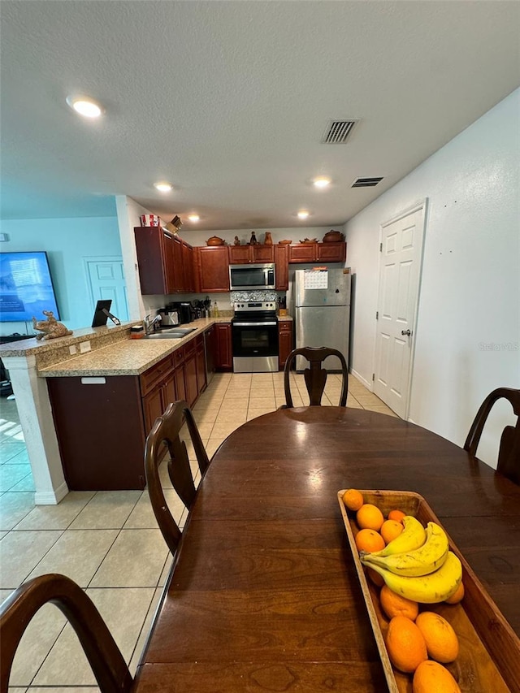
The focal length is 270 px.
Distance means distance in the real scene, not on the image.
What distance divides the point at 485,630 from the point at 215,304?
4.84 m

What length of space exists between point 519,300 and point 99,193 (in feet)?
12.4

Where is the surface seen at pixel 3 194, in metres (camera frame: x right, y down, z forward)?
(-2.74, -1.63, 2.94)

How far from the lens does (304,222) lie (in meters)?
4.48

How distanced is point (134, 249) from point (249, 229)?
7.40 ft

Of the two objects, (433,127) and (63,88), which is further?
(433,127)

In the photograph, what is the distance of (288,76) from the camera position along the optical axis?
139cm

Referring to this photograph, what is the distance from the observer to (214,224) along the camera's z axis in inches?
173

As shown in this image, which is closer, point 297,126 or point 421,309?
point 297,126

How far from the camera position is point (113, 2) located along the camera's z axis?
3.38 ft

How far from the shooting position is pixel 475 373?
1877mm

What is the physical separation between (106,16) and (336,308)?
3.73 metres

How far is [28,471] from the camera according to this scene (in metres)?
2.18

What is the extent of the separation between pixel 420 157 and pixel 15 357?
3.29m

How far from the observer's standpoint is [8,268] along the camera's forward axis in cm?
396

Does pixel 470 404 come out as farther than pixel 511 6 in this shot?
Yes

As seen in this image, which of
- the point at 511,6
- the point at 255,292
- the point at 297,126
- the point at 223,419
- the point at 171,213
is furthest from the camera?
the point at 255,292

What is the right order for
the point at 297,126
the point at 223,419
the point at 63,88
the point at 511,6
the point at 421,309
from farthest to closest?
the point at 223,419 > the point at 421,309 > the point at 297,126 > the point at 63,88 > the point at 511,6

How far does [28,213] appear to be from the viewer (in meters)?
3.68

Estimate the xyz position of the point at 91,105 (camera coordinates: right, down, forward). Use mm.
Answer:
(-953, -1364, 1551)

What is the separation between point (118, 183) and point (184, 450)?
2808 mm

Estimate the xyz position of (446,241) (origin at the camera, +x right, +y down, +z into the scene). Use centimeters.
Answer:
(143, -81, 211)

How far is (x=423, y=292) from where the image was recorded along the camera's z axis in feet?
7.92
